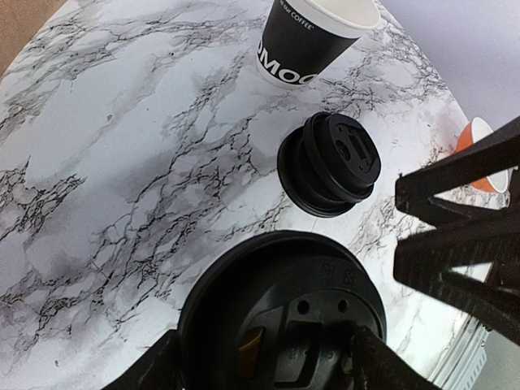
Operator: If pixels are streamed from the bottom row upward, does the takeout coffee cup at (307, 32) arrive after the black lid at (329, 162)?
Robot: Yes.
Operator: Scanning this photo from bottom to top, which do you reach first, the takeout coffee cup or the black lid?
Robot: The black lid.
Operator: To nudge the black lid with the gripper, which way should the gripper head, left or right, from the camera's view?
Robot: Right.
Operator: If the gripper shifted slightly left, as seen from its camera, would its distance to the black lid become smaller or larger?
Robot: Larger.
